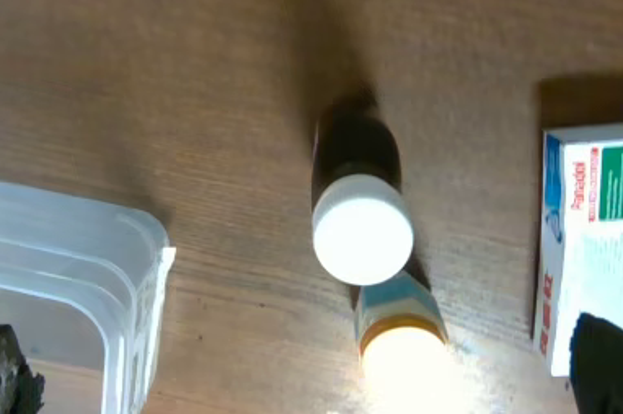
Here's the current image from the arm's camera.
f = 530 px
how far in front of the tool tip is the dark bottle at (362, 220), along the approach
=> Close to 6 centimetres.
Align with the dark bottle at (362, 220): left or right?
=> Easy: right.
